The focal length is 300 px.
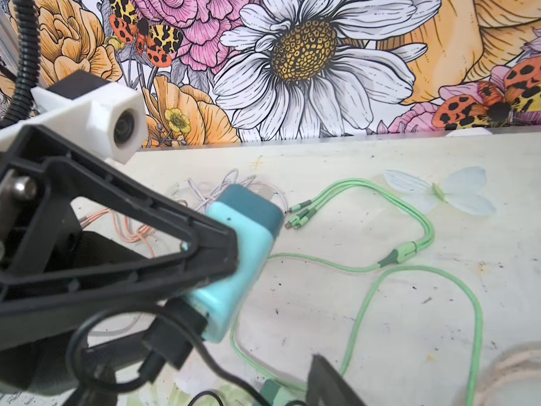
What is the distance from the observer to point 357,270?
0.327m

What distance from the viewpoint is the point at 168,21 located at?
1.608 feet

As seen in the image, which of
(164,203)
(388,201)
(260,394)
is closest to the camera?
(164,203)

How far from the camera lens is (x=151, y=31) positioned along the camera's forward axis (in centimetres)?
50.7

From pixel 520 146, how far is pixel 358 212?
21.2cm

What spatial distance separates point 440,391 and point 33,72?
33.0cm

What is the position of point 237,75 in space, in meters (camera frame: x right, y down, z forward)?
(-0.063, -0.212, 0.525)

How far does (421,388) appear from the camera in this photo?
249 millimetres

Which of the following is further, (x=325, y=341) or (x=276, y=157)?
(x=276, y=157)

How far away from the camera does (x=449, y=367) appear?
0.847 ft

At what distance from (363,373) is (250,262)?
0.690 feet

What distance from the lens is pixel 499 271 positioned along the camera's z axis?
0.312 meters

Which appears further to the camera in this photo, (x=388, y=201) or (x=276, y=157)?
(x=276, y=157)

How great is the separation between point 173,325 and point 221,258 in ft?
0.079

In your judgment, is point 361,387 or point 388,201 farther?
point 388,201

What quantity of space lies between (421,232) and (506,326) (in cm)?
10.4

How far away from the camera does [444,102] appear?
488 millimetres

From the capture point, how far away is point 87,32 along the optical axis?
1.759 feet

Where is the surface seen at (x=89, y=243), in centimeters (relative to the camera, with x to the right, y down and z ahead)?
(-8.9, 1.9, 12.9)

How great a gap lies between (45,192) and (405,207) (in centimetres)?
37.3

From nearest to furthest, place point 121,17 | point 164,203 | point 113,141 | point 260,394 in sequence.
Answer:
point 164,203, point 113,141, point 260,394, point 121,17

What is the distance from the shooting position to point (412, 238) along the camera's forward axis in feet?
1.156

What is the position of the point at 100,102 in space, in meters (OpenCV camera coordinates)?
(-0.087, -0.048, 0.136)
